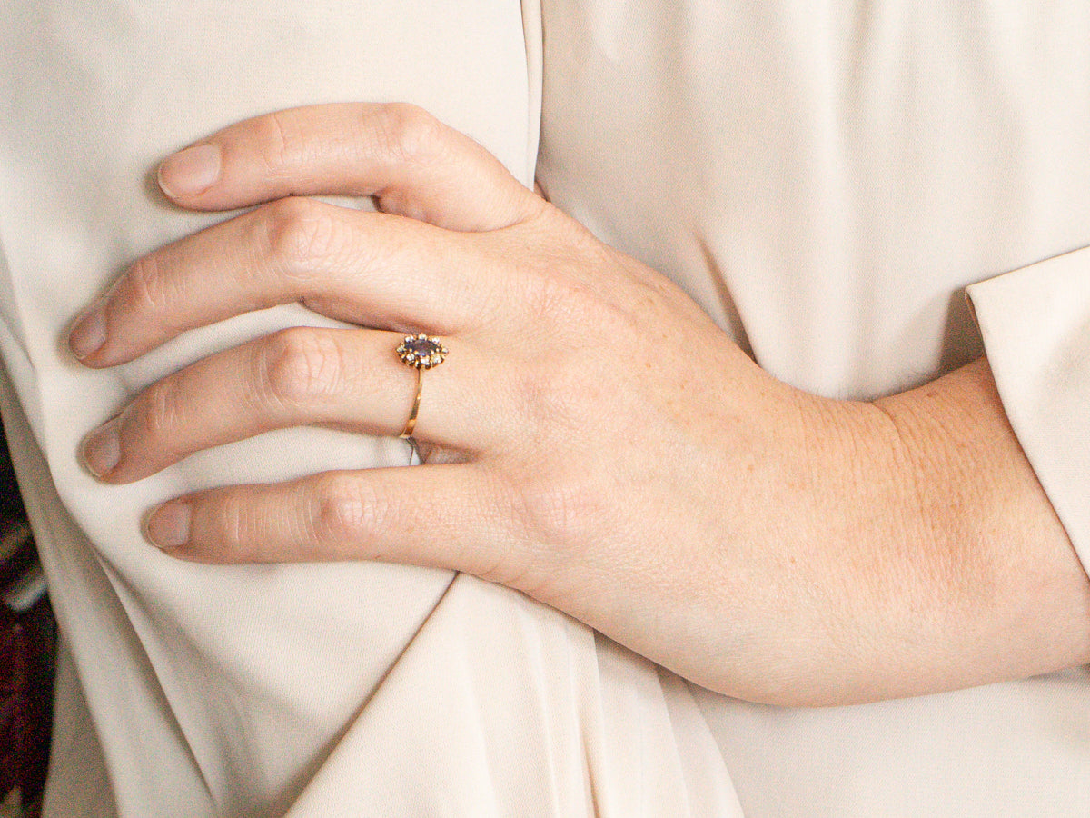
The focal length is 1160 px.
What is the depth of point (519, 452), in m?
0.206
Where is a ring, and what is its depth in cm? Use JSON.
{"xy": [420, 361], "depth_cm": 19.7}
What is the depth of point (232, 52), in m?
0.193
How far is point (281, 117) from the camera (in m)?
0.193
